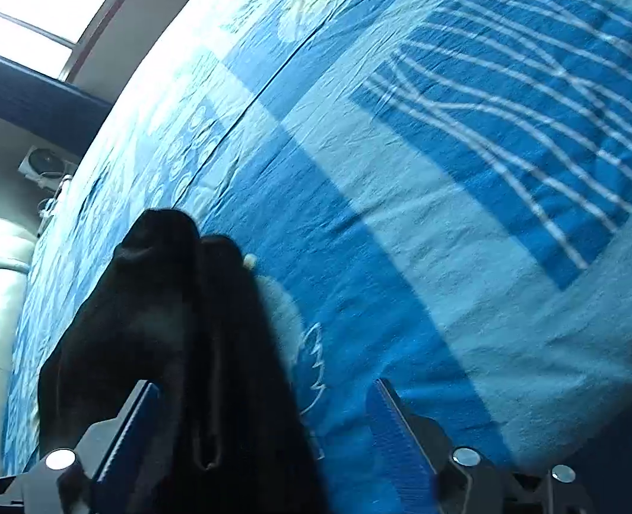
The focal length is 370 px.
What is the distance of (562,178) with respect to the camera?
0.340ft

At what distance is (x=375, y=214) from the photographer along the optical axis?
0.503 feet

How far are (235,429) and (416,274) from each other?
0.306 feet

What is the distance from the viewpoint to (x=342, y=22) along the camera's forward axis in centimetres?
23.3

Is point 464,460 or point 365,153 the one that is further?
point 365,153

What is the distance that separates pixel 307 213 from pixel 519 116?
0.111 metres

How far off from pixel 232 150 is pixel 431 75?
0.537ft

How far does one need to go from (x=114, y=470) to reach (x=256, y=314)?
0.111 m

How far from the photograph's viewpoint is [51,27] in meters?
1.968

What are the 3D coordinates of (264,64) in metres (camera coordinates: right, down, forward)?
(-0.041, -0.175, 0.295)

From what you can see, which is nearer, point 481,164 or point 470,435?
point 470,435

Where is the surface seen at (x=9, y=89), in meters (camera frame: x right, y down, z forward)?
(-2.328, -1.438, 1.881)

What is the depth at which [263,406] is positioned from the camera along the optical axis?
138mm

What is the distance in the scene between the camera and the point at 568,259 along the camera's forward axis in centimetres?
9.5

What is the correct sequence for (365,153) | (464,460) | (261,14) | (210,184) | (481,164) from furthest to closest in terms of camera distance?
1. (261,14)
2. (210,184)
3. (365,153)
4. (481,164)
5. (464,460)

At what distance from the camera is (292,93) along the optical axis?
0.236 m

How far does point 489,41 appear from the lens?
14.2 centimetres

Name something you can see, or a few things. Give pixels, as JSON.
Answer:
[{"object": "pants", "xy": [199, 370]}]
